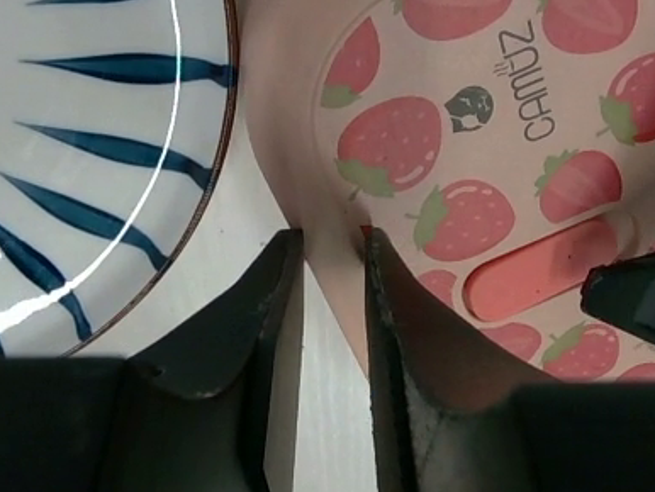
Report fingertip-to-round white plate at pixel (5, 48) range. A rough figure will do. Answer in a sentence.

That's about 9 cm.

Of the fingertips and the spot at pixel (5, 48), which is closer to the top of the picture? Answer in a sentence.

The spot at pixel (5, 48) is closer to the top edge than the fingertips.

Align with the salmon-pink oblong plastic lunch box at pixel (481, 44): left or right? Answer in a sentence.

The answer is right.

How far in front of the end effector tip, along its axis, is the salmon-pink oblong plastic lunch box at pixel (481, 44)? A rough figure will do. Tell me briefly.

2 cm ahead.

